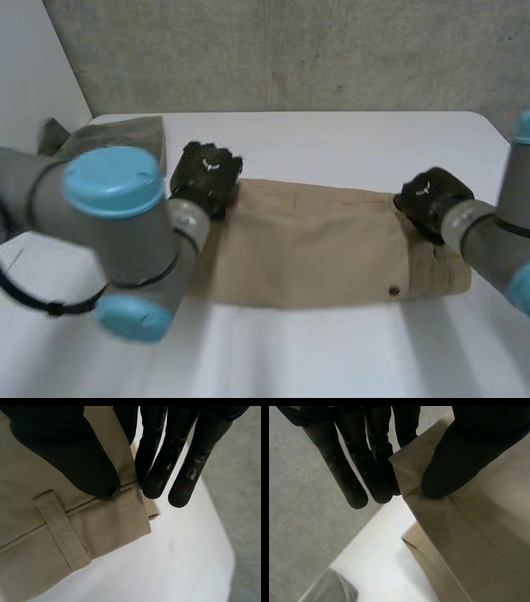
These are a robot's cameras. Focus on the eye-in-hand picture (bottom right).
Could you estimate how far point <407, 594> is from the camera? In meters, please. About 0.254 meters.
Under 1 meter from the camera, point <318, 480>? Yes.
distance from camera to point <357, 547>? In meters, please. About 0.546 meters.
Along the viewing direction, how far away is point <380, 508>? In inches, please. About 26.9 inches.
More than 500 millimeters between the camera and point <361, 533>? Yes.
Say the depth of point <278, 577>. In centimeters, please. About 56.1 centimeters.
